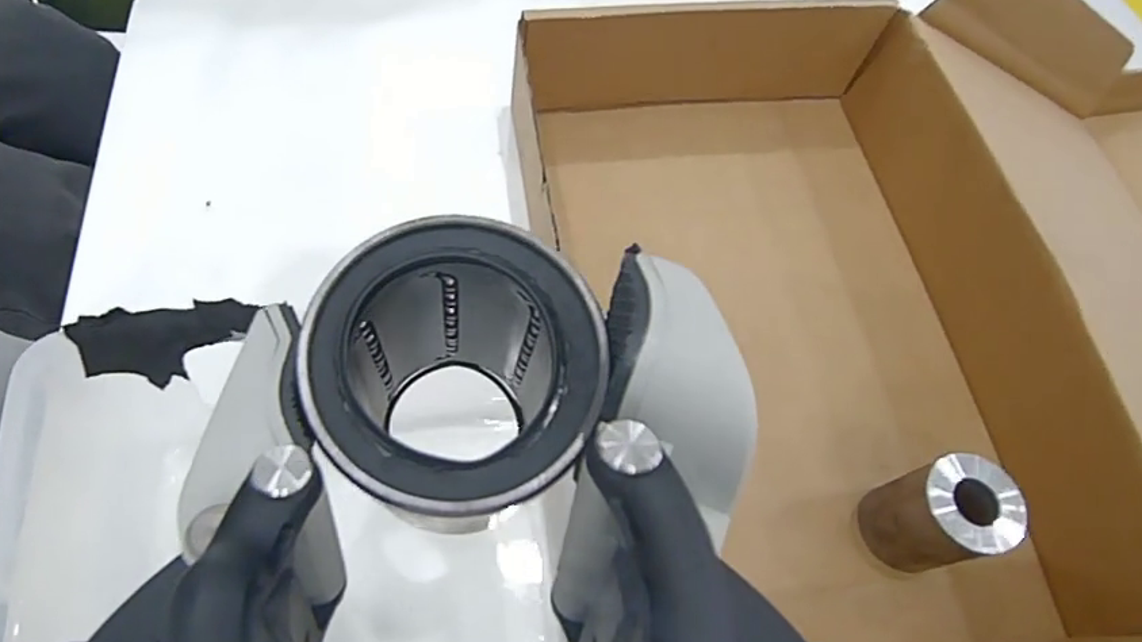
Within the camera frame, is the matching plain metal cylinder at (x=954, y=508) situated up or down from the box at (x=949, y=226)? down
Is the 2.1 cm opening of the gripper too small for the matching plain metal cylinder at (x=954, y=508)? yes
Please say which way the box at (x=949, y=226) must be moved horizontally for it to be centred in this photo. left
